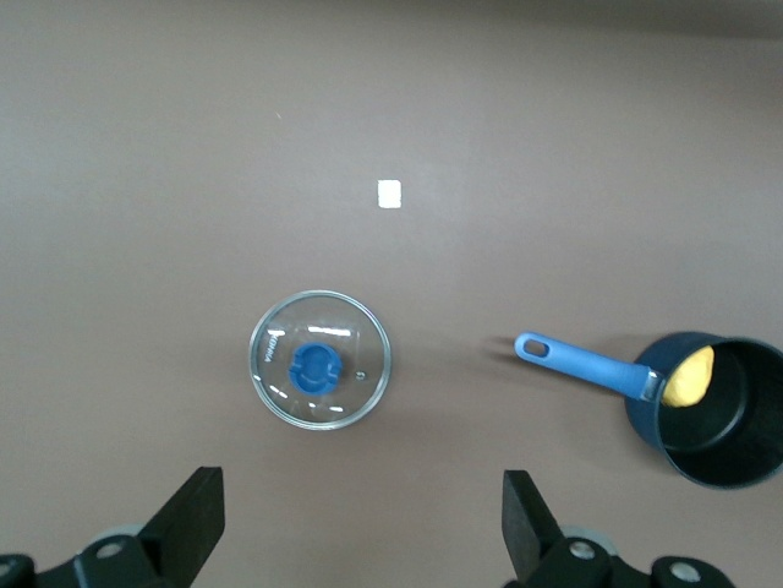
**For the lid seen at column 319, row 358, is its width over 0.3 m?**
No

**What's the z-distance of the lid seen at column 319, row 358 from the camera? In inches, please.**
About 21.2 in.

